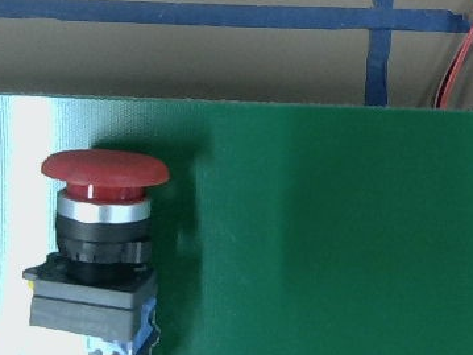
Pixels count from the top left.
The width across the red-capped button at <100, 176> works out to 0.7 inches.
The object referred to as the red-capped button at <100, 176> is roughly 1.5 inches long.
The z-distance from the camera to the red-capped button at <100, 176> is 7.6 inches.
